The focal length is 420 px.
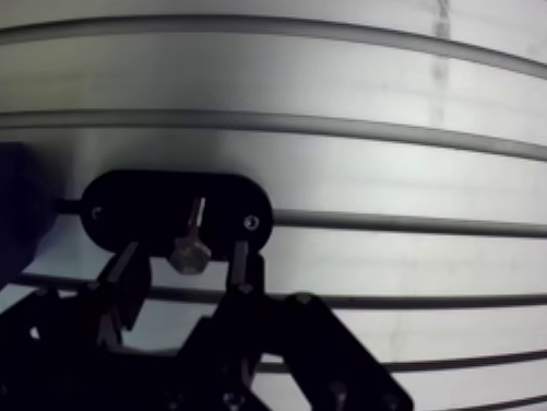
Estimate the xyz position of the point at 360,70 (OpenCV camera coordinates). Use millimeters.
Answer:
(45, -69, 203)

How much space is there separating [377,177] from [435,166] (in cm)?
3.4

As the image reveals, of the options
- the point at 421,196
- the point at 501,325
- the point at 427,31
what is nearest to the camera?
the point at 427,31

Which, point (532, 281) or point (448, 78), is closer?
point (448, 78)

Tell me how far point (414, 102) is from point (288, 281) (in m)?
0.120

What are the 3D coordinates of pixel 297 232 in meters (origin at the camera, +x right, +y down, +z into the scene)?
(0.013, 0.014, 0.227)

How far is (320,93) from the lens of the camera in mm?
206

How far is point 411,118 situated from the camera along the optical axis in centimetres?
21.0

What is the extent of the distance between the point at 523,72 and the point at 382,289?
0.155m

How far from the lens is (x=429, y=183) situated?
22.0cm

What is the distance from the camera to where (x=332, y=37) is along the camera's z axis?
203mm

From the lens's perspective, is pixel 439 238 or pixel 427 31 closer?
pixel 427 31

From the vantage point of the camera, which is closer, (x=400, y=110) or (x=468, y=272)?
(x=400, y=110)

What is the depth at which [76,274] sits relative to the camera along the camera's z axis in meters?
0.230

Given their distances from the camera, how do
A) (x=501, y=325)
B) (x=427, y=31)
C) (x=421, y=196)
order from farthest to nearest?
(x=501, y=325), (x=421, y=196), (x=427, y=31)

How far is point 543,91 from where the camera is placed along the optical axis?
207 millimetres

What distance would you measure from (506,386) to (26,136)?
375 mm

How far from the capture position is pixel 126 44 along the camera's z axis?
196 mm

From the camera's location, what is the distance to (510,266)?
0.780 ft

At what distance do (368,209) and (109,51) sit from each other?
0.530 ft

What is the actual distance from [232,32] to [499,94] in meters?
0.151

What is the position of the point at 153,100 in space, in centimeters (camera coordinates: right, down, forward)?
(-6.1, -5.4, 20.4)

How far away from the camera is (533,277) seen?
241 mm
